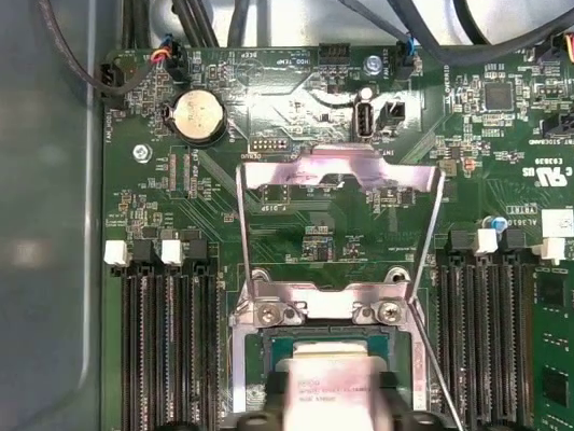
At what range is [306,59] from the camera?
0.177 metres

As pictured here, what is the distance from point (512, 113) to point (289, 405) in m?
0.143

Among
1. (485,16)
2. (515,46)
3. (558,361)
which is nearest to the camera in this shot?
(558,361)

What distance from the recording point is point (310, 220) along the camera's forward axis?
0.172m

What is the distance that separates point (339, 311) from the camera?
6.37 inches

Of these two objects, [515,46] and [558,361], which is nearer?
[558,361]

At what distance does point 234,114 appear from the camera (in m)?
0.176

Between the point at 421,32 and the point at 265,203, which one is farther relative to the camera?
the point at 265,203

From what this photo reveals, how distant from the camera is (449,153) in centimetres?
17.1

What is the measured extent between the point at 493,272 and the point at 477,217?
0.90 inches

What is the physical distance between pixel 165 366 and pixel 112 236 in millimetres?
56

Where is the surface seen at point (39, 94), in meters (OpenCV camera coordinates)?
(-0.079, -0.039, 0.141)

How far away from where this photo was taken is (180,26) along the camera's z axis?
7.69 inches

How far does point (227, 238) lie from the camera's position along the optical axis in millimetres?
172

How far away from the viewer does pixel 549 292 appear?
148 millimetres

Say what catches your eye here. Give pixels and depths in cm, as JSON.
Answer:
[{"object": "cpu cover", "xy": [337, 169], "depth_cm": 12.5}, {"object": "green motherboard", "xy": [321, 235], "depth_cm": 17.1}, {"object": "round silver battery", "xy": [197, 116], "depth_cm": 17.0}, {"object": "thin locking lever", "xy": [438, 375], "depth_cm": 16.3}]

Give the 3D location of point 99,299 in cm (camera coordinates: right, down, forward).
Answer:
(-7.3, 3.3, 17.0)

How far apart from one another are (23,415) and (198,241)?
74mm
